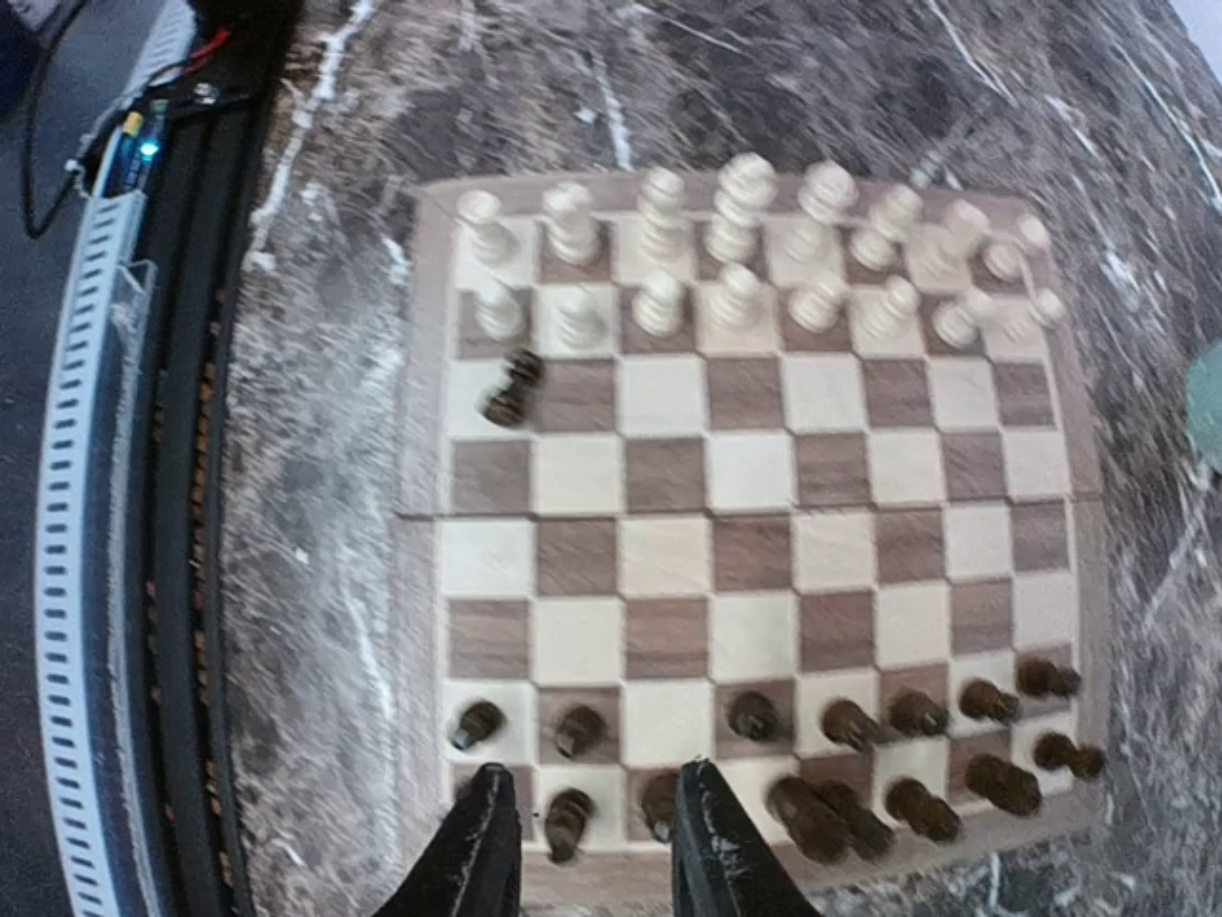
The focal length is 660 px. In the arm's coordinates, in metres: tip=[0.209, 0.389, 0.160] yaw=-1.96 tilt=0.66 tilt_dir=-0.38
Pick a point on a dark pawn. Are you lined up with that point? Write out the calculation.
Dark pawn: pixel (569, 810)
Going straight down, the gripper lands at: (601, 691)
Error right in the image ~ -0.011 m
Error up in the image ~ -0.042 m
Image right, in the arm's axes = (cos(yaw), sin(yaw)) = (cos(-1.96), sin(-1.96)) = (-0.379, -0.925)
Image up, in the arm's axes = (-sin(yaw), cos(yaw)) = (0.925, -0.379)
Move = error right * image right + error up * image up = -0.011 * (-0.379, -0.925) + (-0.042) * (0.925, -0.379) = (-0.035, 0.026) m
Target = tip + move = (0.209, 0.389) + (-0.035, 0.026) = (0.174, 0.415) m
Length of the move = sqrt((-0.035)**2 + 0.026**2) = 0.044 m
Lined up (within 0.02 m)? 0.044 >= 0.02, so no
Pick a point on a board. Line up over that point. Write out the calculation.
Board: pixel (799, 516)
Going straight down, the gripper lands at: (601, 691)
Error right in the image ~ 0.070 m
Error up in the image ~ 0.058 m
Image right, in the arm's axes = (cos(yaw), sin(yaw)) = (cos(-1.96), sin(-1.96)) = (-0.379, -0.925)
Image up, in the arm's axes = (-sin(yaw), cos(yaw)) = (0.925, -0.379)
Move = error right * image right + error up * image up = 0.070 * (-0.379, -0.925) + 0.058 * (0.925, -0.379) = (0.027, -0.087) m
Target = tip + move = (0.209, 0.389) + (0.027, -0.087) = (0.236, 0.302) m
Length of the move = sqrt(0.027**2 + (-0.087)**2) = 0.091 m
Lined up to begin with (within 0.02 m)? 0.091 >= 0.02, so no
